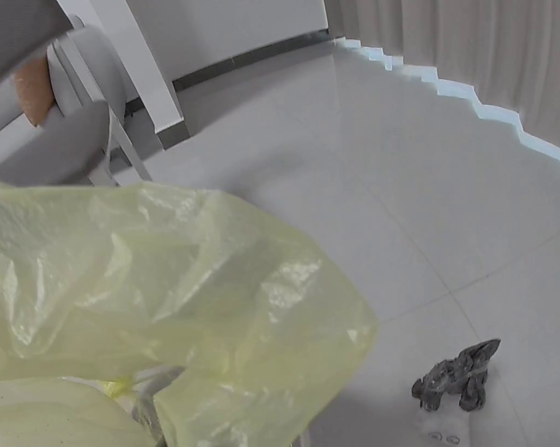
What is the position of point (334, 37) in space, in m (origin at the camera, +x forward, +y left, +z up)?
(1.827, -0.420, 1.247)

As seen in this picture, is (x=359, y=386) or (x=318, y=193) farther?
(x=318, y=193)

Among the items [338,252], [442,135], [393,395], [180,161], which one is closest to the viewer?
[393,395]

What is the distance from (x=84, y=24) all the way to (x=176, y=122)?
903 mm

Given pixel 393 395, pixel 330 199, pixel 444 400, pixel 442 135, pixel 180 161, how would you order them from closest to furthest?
pixel 444 400
pixel 393 395
pixel 330 199
pixel 442 135
pixel 180 161

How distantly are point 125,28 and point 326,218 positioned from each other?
0.967m

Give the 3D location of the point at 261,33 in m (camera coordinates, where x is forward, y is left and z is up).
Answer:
(1.681, 0.055, 1.206)

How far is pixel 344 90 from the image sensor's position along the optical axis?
128.3cm

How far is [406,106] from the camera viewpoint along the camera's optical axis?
43.78 inches

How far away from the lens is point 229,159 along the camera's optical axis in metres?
1.040

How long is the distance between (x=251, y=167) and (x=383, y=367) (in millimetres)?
723

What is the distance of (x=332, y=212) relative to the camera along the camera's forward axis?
30.51 inches

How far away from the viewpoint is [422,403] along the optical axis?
1.298ft

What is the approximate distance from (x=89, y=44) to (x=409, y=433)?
1791 millimetres

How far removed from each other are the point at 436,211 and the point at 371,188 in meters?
0.184

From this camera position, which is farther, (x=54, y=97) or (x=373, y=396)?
(x=54, y=97)

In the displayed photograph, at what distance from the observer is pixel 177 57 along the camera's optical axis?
1576 millimetres

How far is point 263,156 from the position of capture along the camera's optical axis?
1.006 metres

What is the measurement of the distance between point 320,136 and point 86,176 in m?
0.864

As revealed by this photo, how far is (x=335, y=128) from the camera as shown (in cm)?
106.4

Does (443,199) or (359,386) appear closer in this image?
(359,386)

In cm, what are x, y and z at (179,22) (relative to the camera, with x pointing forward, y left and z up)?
(145.0, 50.3, 121.3)

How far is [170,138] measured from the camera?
1180mm
